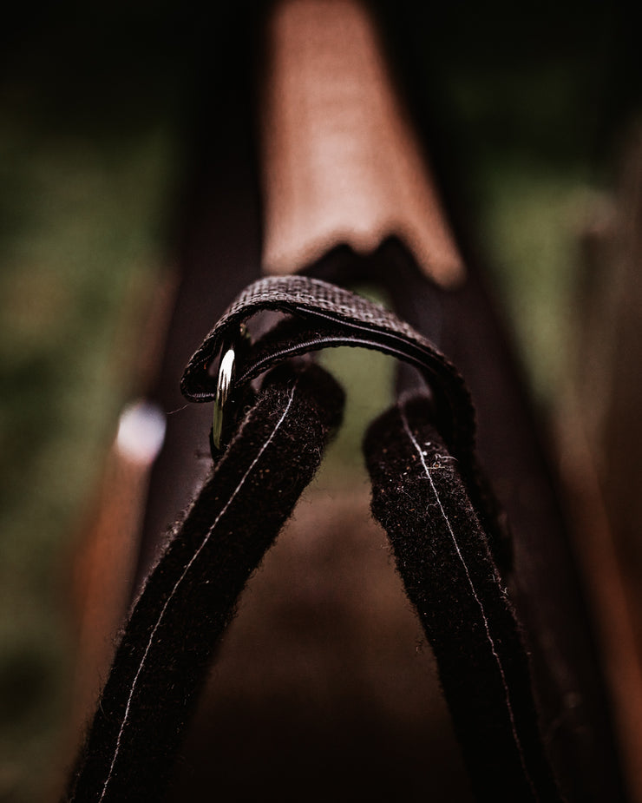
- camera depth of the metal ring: 182 millimeters.
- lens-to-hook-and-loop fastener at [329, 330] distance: 179 millimeters.
